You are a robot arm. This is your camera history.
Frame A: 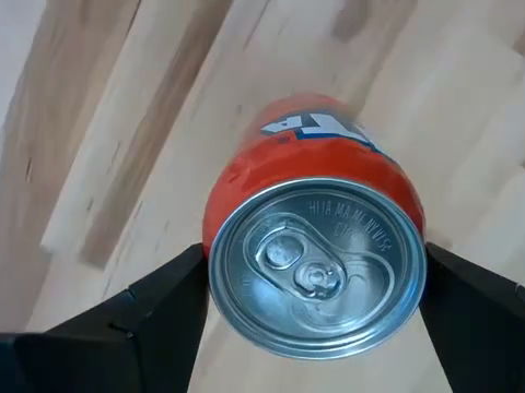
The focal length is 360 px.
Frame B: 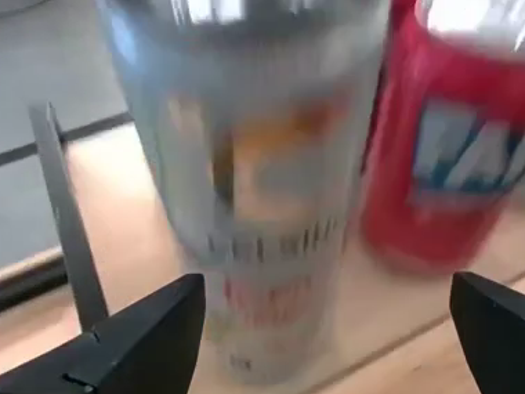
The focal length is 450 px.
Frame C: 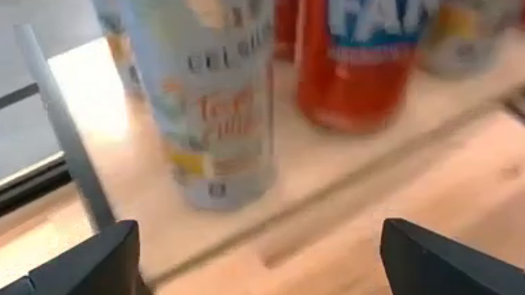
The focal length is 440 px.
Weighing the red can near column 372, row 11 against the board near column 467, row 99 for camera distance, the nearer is the red can.
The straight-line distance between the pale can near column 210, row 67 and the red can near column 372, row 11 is 81 millimeters.
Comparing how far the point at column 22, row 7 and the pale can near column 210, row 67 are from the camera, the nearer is the pale can near column 210, row 67.
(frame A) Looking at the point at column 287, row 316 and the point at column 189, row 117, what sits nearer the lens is the point at column 287, row 316.
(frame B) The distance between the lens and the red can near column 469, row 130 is 140 millimeters.
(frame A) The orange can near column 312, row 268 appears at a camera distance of 88 millimeters.
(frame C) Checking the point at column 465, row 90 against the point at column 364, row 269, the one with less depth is the point at column 465, row 90.
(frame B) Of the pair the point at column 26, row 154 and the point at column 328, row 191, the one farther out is the point at column 26, row 154.
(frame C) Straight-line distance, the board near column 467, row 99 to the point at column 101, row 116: 228 millimeters.
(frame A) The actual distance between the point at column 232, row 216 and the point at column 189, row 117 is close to 152 millimeters.
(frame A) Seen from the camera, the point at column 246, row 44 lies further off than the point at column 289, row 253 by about 124 millimeters.
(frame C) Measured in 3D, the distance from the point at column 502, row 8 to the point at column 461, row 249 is 212 millimeters.
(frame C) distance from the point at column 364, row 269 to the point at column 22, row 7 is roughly 2367 millimeters
